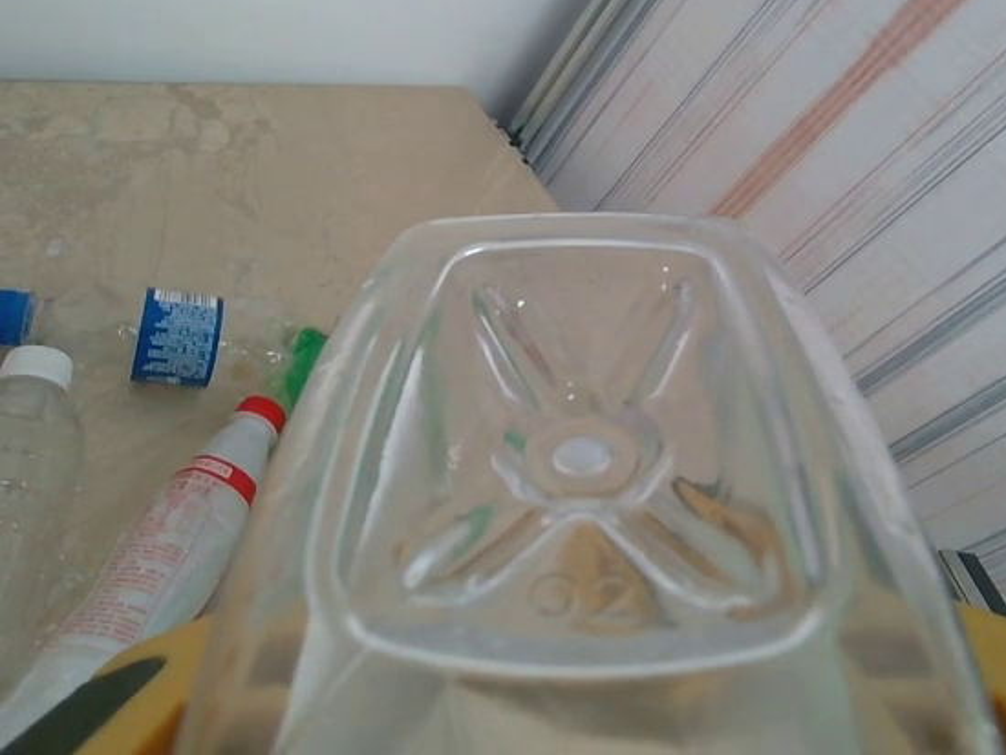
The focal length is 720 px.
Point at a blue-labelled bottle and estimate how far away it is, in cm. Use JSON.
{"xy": [180, 335], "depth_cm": 40.9}
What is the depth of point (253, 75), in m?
0.658
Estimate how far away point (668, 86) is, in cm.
77.6
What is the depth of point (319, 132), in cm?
66.6
